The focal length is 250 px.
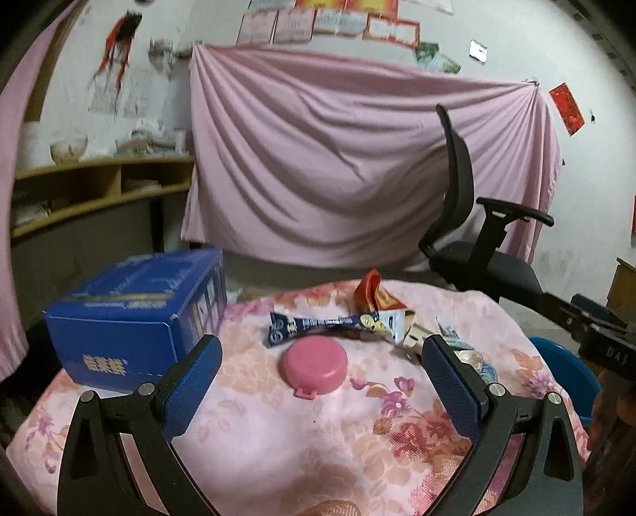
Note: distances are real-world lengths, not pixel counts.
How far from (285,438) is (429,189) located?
107.4cm

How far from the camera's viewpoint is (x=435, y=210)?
0.99m

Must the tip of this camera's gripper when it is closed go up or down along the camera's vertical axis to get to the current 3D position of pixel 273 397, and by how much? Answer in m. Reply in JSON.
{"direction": "down", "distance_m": 0.069}

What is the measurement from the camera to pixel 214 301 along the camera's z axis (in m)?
0.23

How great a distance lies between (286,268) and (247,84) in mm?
931

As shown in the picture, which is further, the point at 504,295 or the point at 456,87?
the point at 456,87

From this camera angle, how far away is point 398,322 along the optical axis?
266 millimetres

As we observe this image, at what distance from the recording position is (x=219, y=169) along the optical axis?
0.97 metres

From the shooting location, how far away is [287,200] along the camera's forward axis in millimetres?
1025

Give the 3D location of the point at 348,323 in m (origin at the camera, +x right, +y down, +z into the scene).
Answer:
(0.028, 0.054, 0.232)

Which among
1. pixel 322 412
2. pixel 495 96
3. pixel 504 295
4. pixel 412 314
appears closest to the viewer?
pixel 322 412

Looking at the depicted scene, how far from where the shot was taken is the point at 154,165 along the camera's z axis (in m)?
0.84

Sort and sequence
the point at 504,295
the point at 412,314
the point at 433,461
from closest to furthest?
the point at 433,461
the point at 412,314
the point at 504,295

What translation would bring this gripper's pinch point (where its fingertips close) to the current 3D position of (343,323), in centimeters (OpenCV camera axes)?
(2.3, 1.9, 10.1)

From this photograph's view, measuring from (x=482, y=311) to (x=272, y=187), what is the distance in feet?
3.04

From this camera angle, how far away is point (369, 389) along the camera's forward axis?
190 millimetres

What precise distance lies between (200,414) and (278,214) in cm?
96.8

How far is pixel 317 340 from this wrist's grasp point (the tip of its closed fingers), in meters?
0.09

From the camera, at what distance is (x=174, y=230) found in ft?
3.93

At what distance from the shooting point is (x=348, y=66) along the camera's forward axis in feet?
2.56

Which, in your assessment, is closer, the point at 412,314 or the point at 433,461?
the point at 433,461

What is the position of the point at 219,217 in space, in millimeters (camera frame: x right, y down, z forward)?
(-458, -231, 1043)

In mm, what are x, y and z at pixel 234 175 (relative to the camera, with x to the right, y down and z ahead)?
(-375, -411, 985)

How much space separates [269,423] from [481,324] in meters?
0.32

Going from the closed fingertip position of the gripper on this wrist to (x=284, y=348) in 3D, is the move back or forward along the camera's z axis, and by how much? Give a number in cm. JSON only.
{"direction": "forward", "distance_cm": 9.9}

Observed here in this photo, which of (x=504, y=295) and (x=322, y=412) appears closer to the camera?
(x=322, y=412)

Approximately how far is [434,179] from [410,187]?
0.12m
